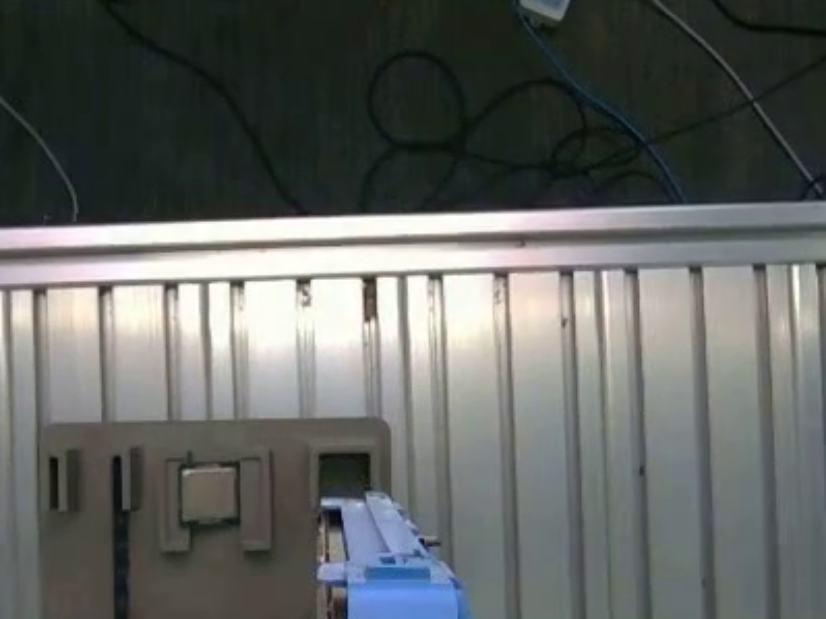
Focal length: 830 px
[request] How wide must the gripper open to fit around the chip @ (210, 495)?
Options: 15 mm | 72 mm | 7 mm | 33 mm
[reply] 33 mm
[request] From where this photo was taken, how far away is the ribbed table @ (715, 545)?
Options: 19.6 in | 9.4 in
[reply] 19.6 in
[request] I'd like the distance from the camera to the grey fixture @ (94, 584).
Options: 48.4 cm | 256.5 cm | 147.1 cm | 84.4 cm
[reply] 48.4 cm
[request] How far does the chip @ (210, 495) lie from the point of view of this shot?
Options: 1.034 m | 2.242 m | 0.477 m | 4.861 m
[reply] 0.477 m
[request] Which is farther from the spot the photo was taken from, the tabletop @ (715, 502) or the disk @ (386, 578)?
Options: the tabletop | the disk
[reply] the tabletop
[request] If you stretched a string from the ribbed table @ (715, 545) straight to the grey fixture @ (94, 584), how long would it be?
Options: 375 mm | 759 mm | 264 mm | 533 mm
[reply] 375 mm
